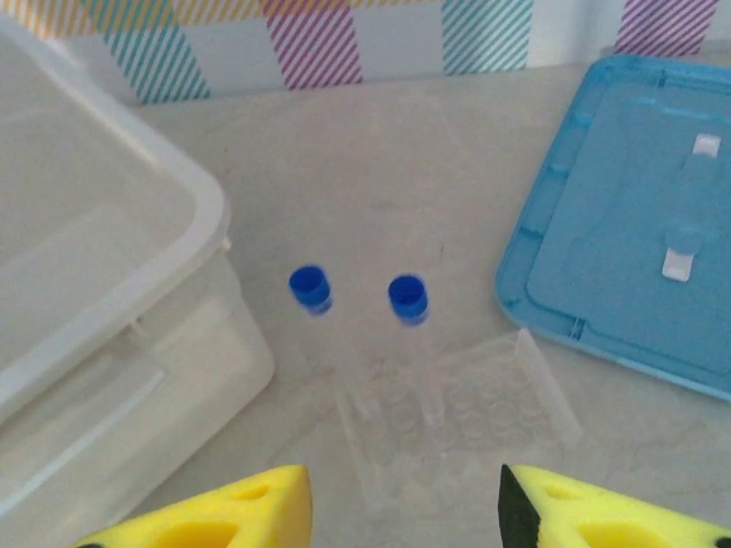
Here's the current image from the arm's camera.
Operator: Which word wrongly describes where the blue cap at pixel column 309, row 286 is relative to the blue lid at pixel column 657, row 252, left or right?
Robot: right
Operator: When the wrist drifts left in the image from above the blue lid, is it going toward or away from the blue cap at pixel column 309, row 286?
Robot: toward
Operator: If the only one of the blue lid and the blue cap at pixel column 309, row 286 left unmoved is the one nearest the lens, is the blue cap at pixel column 309, row 286 left unmoved?
Robot: yes
Operator: Which would a lidar pulse from the camera bounce back from later: the blue lid or the blue cap at pixel column 309, row 286?
Robot: the blue lid
